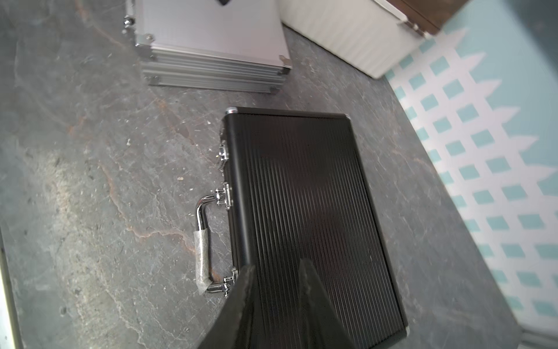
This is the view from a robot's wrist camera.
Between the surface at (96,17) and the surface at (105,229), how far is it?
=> 27.8cm.
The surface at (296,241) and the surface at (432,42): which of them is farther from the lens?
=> The surface at (432,42).
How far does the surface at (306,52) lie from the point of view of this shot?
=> 42.7cm.
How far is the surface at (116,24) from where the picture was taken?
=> 28.5cm.
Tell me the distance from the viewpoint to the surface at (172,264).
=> 22.8cm.
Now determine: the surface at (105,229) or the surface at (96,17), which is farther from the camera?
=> The surface at (96,17).
